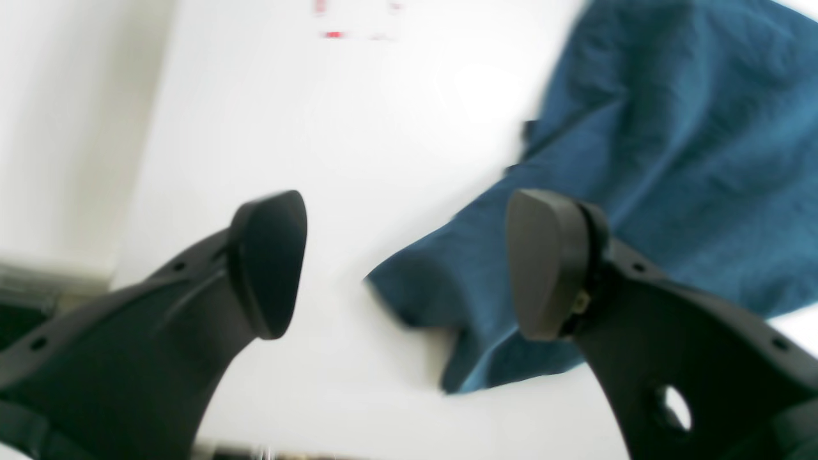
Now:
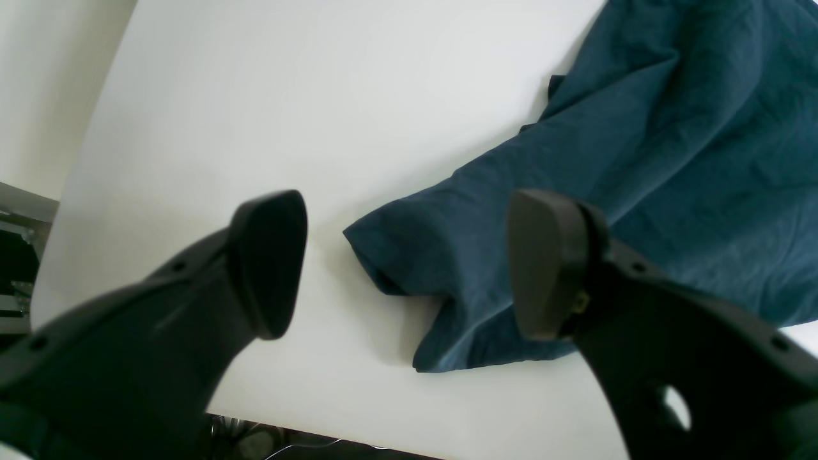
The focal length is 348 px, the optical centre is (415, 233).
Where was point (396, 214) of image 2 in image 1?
[408, 261]
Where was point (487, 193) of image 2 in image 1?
[484, 232]
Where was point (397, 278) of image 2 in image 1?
[416, 313]
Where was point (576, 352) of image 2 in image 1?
[582, 360]
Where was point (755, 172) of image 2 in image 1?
[712, 183]
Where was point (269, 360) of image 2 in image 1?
[312, 403]
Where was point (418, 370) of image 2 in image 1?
[445, 393]
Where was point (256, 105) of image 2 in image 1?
[275, 179]
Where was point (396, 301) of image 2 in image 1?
[418, 337]
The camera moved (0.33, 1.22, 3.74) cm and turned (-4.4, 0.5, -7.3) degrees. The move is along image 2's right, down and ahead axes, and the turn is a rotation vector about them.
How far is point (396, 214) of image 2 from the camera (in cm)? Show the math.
Match in image 1: (408, 261)
Lens distortion: small
With the camera's turn undone = (408, 261) rotated by (4.4, -0.5, 7.3) degrees = (403, 233)
Disparity in y = 233 - 214 = 19 px
Pixels from centre = 233 - 233 = 0 px
Depth = (focal length * move down - pixels from centre * move ahead) / disparity = (348 * 1.22 - 0 * 3.74) / 19 = (424.56 - 0) / 19 = 424.56 / 19 = 22.3 cm
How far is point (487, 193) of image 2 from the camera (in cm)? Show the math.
Match in image 1: (484, 232)
Lens distortion: small
With the camera's turn undone = (484, 232) rotated by (4.4, -0.5, 7.3) degrees = (482, 214)
Disparity in y = 214 - 193 = 21 px
Pixels from centre = 214 - 233 = -19 px
Depth = (focal length * move down - pixels from centre * move ahead) / disparity = (348 * 1.22 - (-19) * 3.74) / 21 = (424.56 - (-71.06)) / 21 = 495.62 / 21 = 23.6 cm
